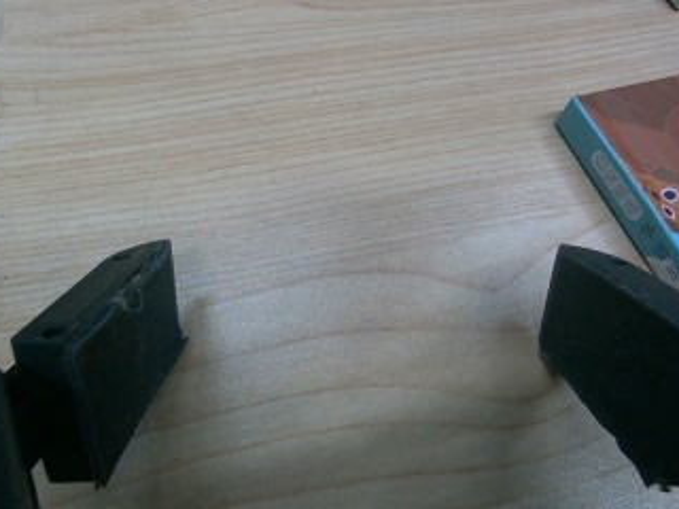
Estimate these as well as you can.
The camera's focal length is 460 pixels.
Input: Find the distance between pixel <289, 431> and the camera. Answer in a sentence.
Output: I'd say 9.2 cm.
Input: Of pixel <204, 420> and pixel <597, 58>, which lies nearer to the camera? Answer in a sentence.
Output: That's pixel <204, 420>.
Input: Please determine how far apart pixel <204, 420> and pixel <629, 240> are. Tell me briefly.
Output: approx 10.8 cm
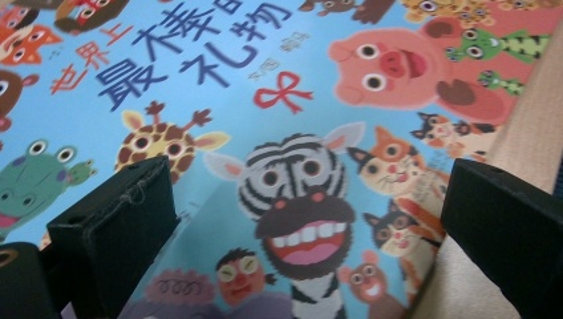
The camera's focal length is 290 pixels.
Input: Find the distance between pixel <252, 128> and the camera. Answer in a sentence.
Output: I'd say 12.4 cm.
Input: Of pixel <73, 15> and pixel <33, 192>, which lies nearer to the camera? Answer in a sentence.
Output: That's pixel <33, 192>.
Input: Please determine how far apart pixel <286, 32> and pixel <241, 249> are. Tell me briefly.
Output: approx 10.7 cm
